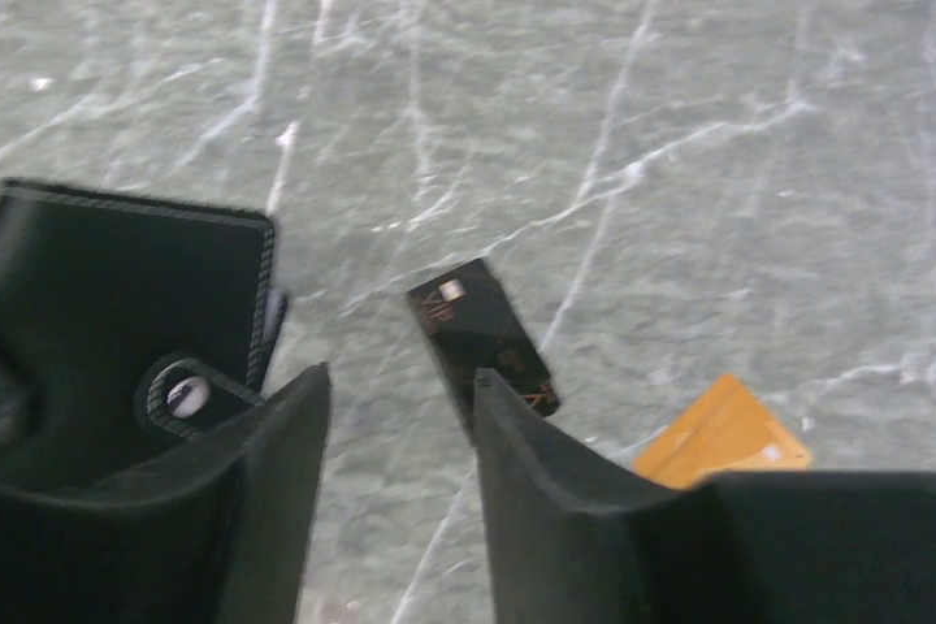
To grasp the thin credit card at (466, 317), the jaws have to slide right.
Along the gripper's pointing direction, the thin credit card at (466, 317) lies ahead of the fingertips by 13.2 cm.
